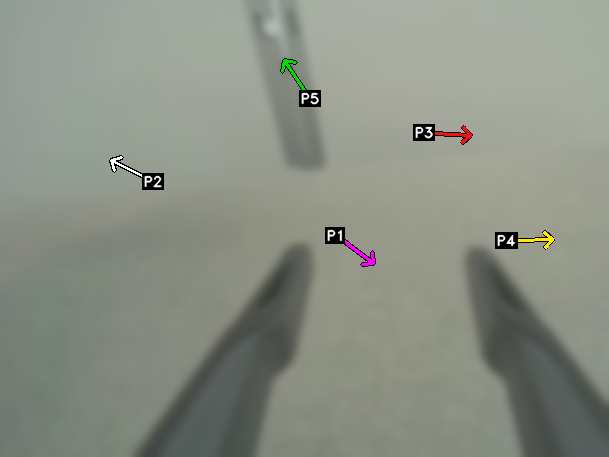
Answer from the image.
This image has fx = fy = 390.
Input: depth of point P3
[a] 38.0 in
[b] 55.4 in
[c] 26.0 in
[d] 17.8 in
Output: [c]
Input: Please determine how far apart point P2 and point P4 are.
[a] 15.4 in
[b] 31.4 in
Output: [b]
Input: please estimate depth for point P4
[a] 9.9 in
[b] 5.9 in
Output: [a]
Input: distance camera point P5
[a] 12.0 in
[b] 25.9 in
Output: [b]
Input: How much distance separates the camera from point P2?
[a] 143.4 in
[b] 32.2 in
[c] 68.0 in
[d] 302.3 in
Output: [b]
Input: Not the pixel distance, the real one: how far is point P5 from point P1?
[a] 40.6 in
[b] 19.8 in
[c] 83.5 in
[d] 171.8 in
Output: [b]
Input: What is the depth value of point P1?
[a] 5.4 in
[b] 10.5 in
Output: [b]
